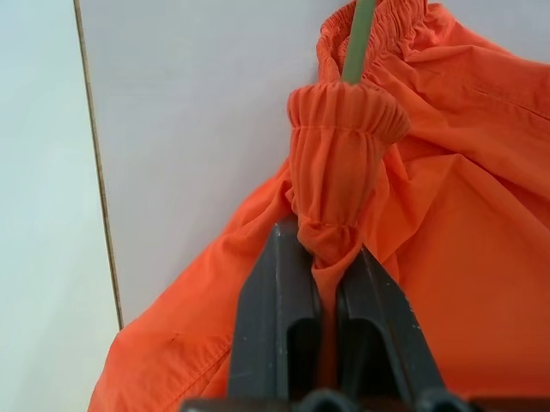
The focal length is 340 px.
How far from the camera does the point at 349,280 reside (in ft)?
0.214

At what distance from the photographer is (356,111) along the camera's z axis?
63mm

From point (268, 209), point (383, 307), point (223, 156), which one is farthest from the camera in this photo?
point (223, 156)

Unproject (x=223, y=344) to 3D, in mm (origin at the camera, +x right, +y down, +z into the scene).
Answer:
(-14, 37, 90)

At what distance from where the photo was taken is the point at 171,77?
28.8cm

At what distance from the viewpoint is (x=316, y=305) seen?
0.202ft

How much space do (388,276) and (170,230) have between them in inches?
8.78

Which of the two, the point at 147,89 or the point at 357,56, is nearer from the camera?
the point at 357,56

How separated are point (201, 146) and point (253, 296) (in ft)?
0.723

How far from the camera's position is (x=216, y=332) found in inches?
3.63

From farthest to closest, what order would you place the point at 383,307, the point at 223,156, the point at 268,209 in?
the point at 223,156 > the point at 268,209 > the point at 383,307

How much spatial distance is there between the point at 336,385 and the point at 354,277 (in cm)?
2.2

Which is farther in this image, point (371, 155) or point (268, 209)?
point (268, 209)

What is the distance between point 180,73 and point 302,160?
0.257 metres

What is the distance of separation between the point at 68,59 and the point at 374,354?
387mm

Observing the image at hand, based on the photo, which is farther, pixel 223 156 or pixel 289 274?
pixel 223 156

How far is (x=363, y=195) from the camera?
0.217 feet

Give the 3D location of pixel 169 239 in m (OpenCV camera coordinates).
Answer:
(-0.082, 0.026, 0.263)

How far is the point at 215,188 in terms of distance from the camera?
25.8 cm

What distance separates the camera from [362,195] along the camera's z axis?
0.066 meters

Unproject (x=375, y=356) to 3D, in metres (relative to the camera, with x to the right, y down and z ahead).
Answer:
(0.018, 0.027, 0.060)

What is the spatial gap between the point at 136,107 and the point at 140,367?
0.837 ft

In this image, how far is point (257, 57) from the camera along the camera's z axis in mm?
265
